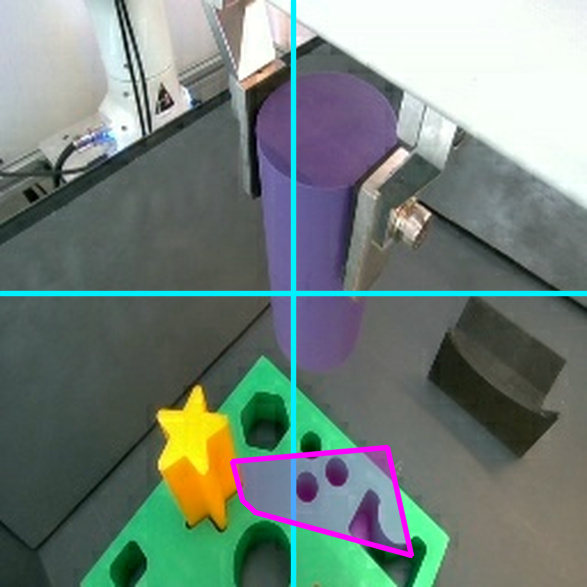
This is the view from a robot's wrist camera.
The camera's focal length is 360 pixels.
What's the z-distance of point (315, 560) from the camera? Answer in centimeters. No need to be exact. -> 31 cm
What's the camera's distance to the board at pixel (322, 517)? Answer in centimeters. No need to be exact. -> 33 cm
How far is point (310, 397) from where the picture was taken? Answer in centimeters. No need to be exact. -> 45 cm
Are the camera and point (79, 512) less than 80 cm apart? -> yes
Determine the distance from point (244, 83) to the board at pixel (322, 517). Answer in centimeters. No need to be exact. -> 29 cm
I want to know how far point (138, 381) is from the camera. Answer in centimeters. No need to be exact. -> 41 cm
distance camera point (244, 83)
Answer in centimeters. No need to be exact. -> 13 cm
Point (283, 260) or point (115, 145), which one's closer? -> point (283, 260)
